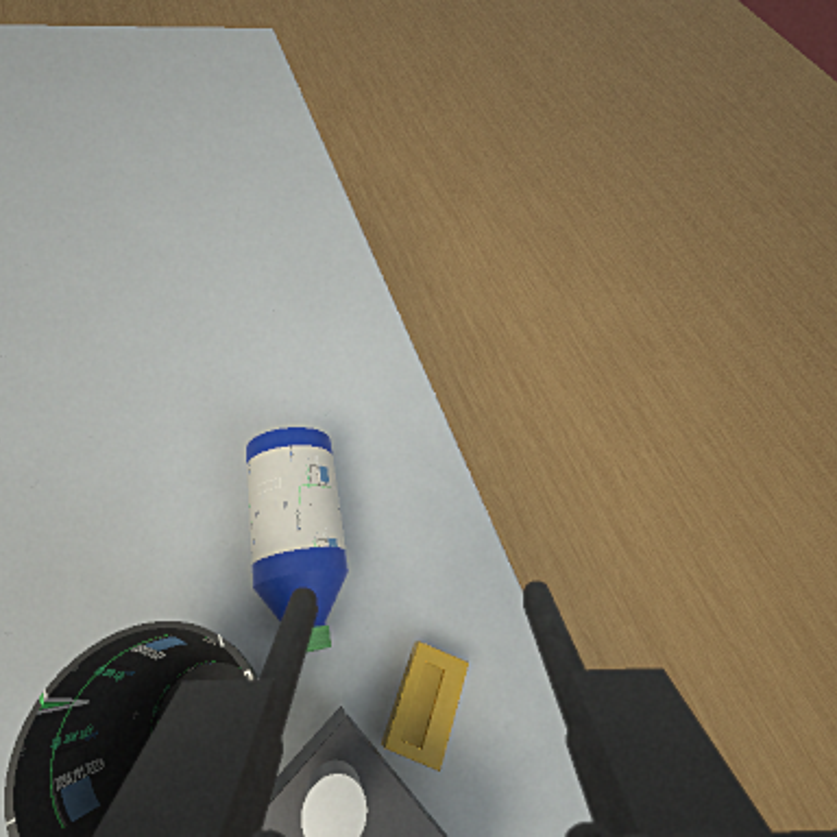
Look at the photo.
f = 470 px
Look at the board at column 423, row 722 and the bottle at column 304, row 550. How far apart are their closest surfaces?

6 centimeters.

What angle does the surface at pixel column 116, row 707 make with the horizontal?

84°.

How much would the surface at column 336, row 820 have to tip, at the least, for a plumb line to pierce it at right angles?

0°.

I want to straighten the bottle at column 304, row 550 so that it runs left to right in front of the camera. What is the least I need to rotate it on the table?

78°.

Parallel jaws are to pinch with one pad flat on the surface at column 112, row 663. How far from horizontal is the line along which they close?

5°.

